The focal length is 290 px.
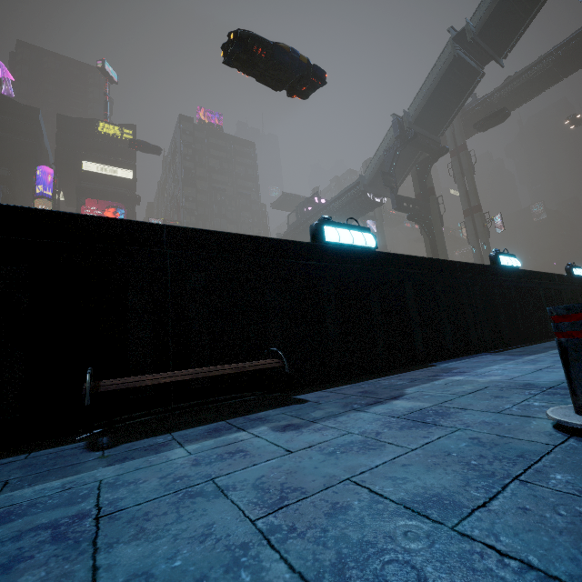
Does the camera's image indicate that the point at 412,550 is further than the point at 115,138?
No

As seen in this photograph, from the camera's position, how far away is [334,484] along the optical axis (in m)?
1.13

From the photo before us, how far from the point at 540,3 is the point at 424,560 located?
125ft

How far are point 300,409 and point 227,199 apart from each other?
66598mm

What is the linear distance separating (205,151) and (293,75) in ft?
192

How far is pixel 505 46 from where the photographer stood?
979 inches

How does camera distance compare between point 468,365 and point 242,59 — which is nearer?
point 468,365

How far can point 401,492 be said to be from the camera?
102 centimetres

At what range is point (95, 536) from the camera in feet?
3.11

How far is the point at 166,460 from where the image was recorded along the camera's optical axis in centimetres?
158

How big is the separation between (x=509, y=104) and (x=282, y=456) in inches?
2125

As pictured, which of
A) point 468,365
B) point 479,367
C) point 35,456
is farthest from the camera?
point 468,365

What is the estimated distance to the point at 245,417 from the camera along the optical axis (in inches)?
93.8

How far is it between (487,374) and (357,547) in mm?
3269

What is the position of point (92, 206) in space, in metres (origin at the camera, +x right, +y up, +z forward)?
(-32.63, 13.81, 47.78)

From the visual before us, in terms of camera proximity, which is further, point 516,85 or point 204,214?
point 204,214

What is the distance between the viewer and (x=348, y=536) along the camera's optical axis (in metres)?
0.82

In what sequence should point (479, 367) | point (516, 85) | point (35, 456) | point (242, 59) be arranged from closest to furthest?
point (35, 456)
point (479, 367)
point (242, 59)
point (516, 85)

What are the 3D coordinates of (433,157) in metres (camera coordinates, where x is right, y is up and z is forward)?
(15.21, 14.24, 31.11)

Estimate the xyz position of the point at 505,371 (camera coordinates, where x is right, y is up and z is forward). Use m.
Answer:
(2.48, -0.93, 3.37)

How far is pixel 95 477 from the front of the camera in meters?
1.44

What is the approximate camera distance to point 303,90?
1367 centimetres

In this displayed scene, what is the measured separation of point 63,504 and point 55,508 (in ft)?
0.11
